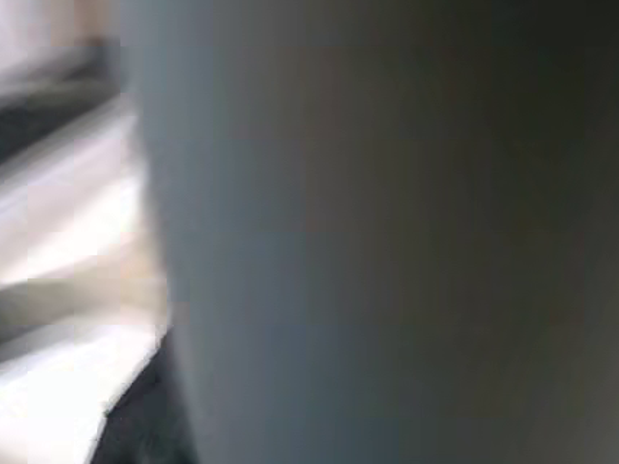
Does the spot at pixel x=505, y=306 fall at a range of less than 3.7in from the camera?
Yes.
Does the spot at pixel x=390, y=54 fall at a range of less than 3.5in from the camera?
Yes.
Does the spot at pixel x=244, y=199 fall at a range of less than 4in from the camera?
Yes.
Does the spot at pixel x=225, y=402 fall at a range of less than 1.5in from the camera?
No.
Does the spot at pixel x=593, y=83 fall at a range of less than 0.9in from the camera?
No.
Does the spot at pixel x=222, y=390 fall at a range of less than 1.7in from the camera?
No.
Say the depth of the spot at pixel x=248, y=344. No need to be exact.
I'd say 2in.
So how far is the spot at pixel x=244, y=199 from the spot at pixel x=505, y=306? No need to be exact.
Looks like 1in.
